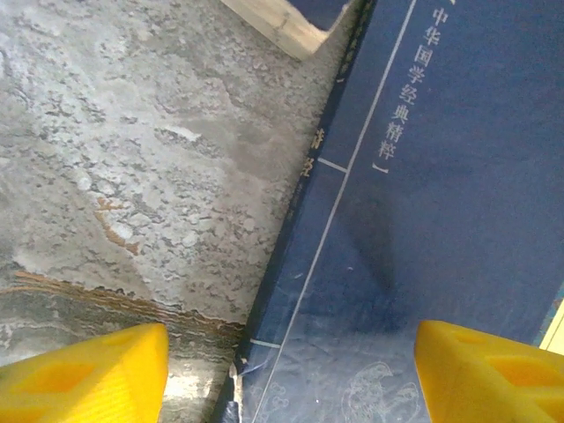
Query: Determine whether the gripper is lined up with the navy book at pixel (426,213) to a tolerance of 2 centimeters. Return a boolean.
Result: false
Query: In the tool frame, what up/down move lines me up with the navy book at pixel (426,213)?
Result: 2.7 centimeters up
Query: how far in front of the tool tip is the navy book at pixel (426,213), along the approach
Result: 2.2 centimeters
